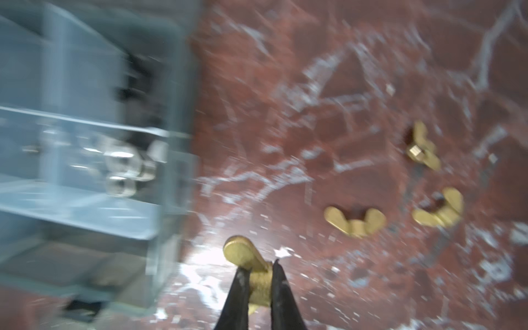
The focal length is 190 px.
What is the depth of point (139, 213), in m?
0.152
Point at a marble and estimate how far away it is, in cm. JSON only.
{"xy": [323, 76], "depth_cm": 16.2}
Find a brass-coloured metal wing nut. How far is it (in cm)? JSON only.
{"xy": [356, 228], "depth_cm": 15.7}
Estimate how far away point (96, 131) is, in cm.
15.0
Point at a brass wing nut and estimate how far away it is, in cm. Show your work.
Position in the image: (446, 217)
Endpoints: (423, 225), (462, 197)
Apparent size = sqrt((462 - 423)**2 + (225 - 197)**2) = 48 px
Real size ~ 3.8 cm
Distance = focal length * real size / apparent size = 190 * 3.8 / 48 = 15.0 cm
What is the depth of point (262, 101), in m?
0.167
